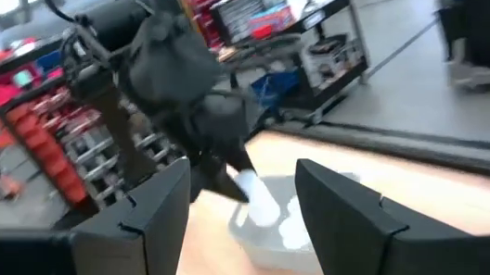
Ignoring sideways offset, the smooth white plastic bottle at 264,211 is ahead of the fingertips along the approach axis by 28.4 cm.
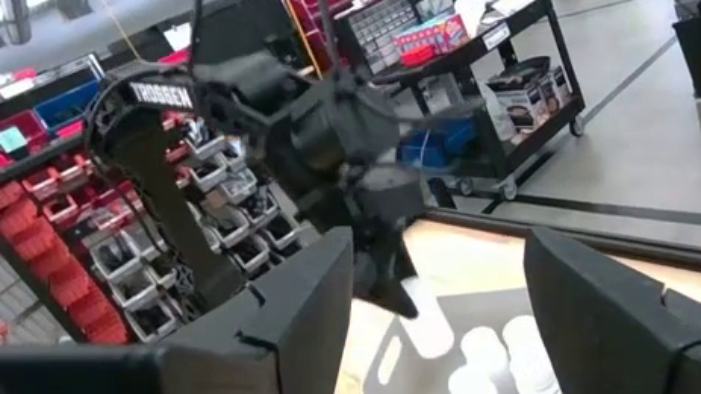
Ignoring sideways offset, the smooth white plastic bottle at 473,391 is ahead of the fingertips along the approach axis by 23.5 cm.
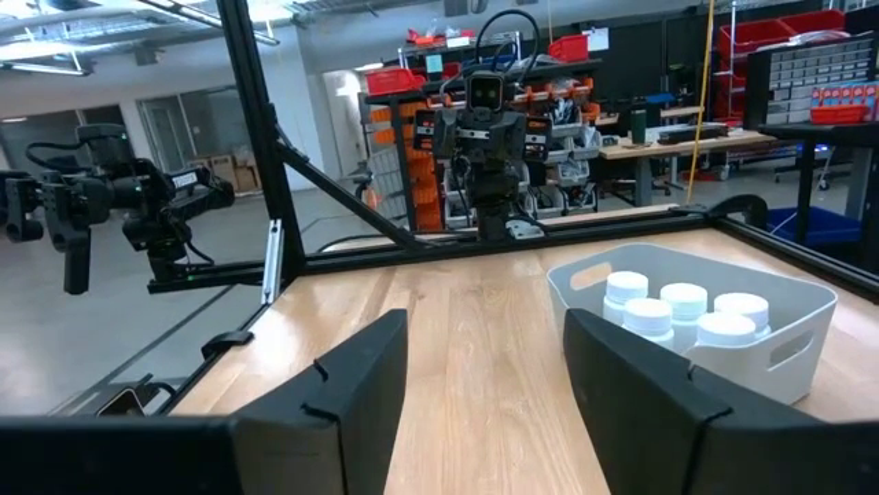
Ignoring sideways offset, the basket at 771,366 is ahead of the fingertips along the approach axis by 17.3 cm.
